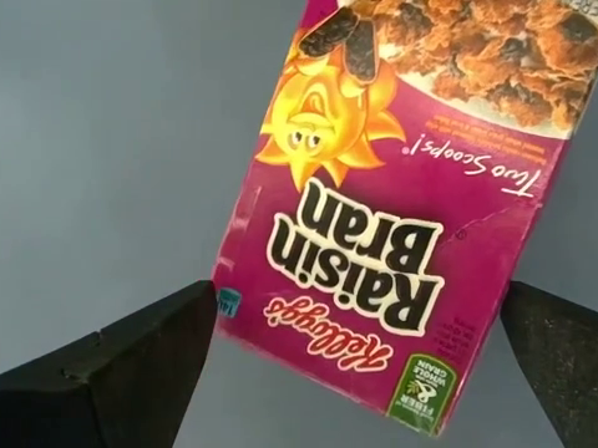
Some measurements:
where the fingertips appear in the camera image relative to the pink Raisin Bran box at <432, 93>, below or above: below
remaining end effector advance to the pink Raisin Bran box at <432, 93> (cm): 0.9
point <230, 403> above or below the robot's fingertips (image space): below
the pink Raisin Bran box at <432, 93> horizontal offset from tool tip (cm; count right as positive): 1.7
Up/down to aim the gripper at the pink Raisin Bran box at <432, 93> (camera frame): up
